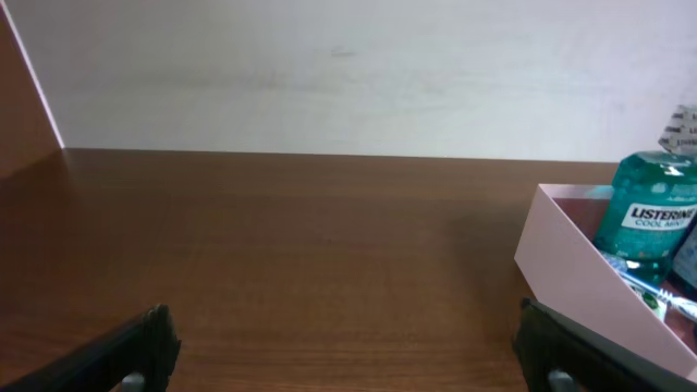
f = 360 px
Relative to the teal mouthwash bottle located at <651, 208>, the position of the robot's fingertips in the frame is lower.
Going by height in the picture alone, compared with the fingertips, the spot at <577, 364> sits lower.
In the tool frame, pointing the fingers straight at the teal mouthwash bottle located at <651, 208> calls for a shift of 0.26 m to the right and 0.07 m down.
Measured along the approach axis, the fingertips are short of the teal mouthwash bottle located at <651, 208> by 0.19 m.
